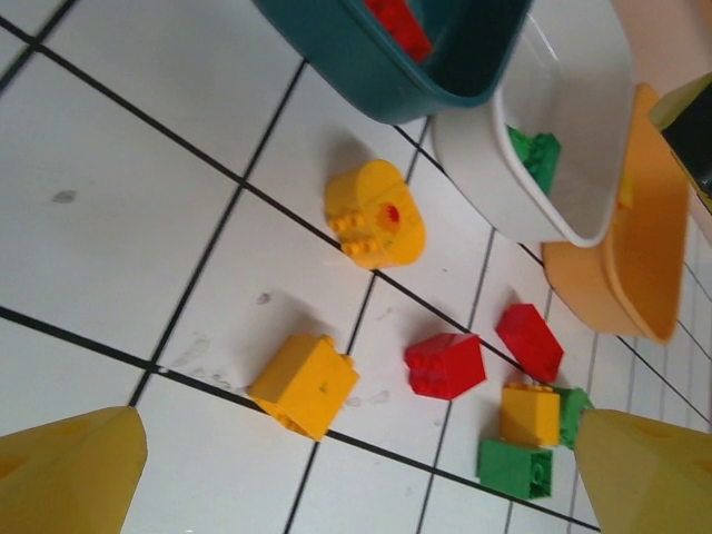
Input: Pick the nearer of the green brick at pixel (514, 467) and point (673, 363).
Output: the green brick at pixel (514, 467)
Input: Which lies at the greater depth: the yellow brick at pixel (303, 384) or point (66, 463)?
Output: the yellow brick at pixel (303, 384)
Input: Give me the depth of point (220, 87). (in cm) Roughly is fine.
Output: around 22 centimetres
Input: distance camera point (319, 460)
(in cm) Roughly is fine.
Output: around 24 centimetres
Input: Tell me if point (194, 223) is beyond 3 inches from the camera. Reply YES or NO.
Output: YES
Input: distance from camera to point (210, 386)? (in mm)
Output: around 209 millimetres
